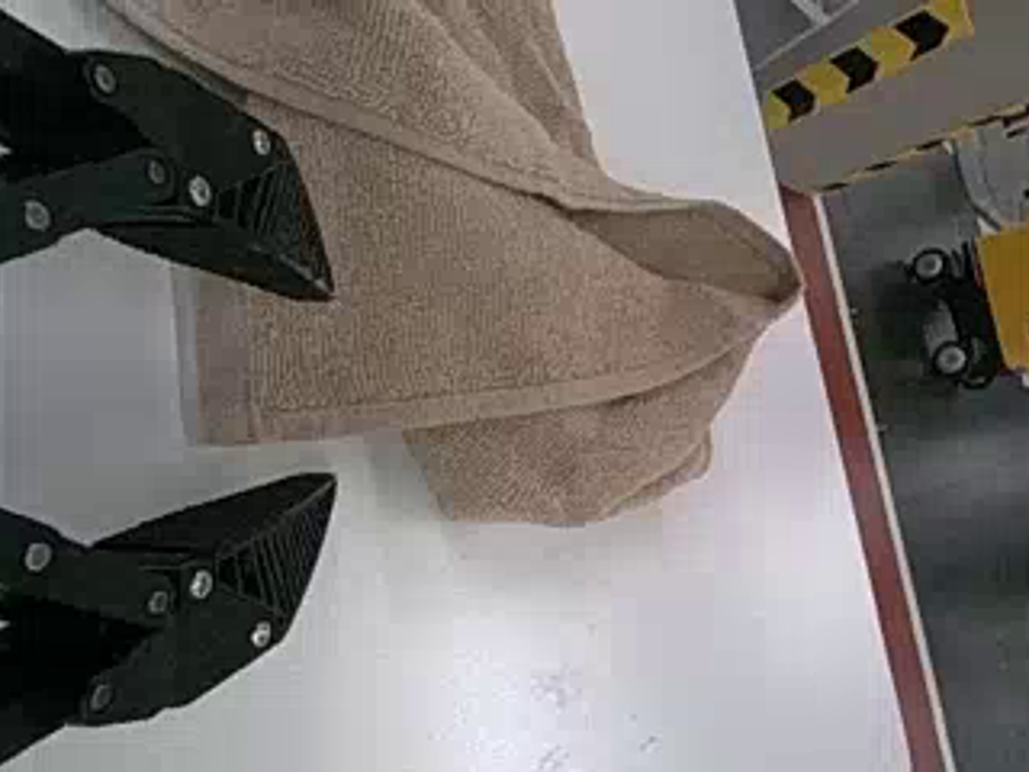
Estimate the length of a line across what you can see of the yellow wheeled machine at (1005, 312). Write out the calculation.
Physical size ≈ 71.3 cm
Edges: (984, 237), (1022, 370)
Size in the image = √((1022 − 984)² + (370 − 237)²) = 138 px
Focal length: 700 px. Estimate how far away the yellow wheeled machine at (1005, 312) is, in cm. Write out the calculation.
Depth = focal length × physical size ÷ size in the image = 700 × 71.3 ÷ 138 = 361.7 cm
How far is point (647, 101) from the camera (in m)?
0.440
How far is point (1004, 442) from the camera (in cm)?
479.9
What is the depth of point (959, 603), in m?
3.284
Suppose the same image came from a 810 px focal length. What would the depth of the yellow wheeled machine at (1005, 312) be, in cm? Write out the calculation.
Depth = focal length × physical size ÷ size in the image = 810 × 71.3 ÷ 138 = 418.5 cm
